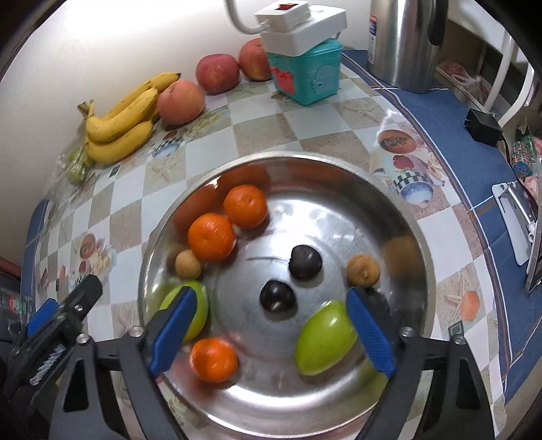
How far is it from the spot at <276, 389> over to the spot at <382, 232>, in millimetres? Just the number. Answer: 151
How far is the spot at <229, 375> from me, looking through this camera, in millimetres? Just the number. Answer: 124
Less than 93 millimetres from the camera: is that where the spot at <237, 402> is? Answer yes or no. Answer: no
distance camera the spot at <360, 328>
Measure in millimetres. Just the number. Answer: 89
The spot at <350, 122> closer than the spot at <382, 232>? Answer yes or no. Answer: no
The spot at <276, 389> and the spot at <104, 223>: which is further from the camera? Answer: spot at <104, 223>
